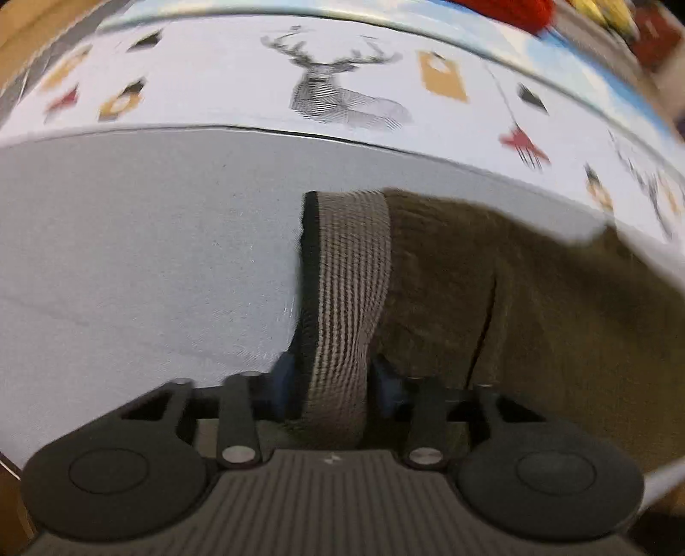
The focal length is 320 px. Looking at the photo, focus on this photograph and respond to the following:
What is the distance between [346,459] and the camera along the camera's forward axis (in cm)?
6.0

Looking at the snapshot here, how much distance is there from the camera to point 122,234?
218 mm

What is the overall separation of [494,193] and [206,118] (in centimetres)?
29.8

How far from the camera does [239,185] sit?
0.806ft

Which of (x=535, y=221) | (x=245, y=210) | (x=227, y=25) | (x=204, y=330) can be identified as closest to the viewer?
(x=204, y=330)

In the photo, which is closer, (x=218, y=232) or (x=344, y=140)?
(x=218, y=232)

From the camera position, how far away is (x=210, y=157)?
0.25 metres

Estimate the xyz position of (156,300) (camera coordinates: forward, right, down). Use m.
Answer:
(0.204, -0.128, 0.011)

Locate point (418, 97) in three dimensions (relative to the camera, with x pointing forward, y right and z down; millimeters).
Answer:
(324, 100, -225)

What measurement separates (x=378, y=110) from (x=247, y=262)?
0.22 m

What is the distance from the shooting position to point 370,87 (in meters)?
0.32

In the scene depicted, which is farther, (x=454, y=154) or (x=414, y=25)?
(x=414, y=25)

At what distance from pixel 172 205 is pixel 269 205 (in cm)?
8.3

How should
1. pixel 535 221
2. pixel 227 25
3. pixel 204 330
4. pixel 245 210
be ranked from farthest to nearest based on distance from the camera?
pixel 227 25 → pixel 535 221 → pixel 245 210 → pixel 204 330

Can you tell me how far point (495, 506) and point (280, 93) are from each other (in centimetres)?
36.6

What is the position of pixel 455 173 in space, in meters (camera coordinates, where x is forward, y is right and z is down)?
(0.281, 0.117, -0.109)

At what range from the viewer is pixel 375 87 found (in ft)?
1.05

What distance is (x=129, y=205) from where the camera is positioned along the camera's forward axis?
22.8cm

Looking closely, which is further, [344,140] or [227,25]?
[227,25]

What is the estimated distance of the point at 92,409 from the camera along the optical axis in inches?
6.59

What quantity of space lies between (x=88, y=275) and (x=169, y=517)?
0.793 feet

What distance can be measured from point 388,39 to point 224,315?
0.47 metres

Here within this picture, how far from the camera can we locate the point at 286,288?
219mm
